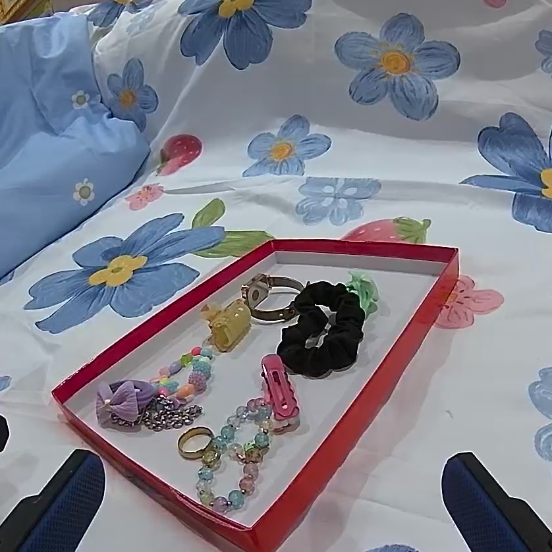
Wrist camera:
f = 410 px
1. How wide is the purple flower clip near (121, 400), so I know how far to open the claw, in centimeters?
2.8cm, roughly.
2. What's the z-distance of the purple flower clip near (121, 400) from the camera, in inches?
Estimated at 10.2in.
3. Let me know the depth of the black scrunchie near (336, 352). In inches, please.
Looks like 10.5in.
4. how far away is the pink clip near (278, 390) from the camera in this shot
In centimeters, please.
It's 25.1cm away.
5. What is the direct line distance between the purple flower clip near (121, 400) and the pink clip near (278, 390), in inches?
My estimate is 4.2in.
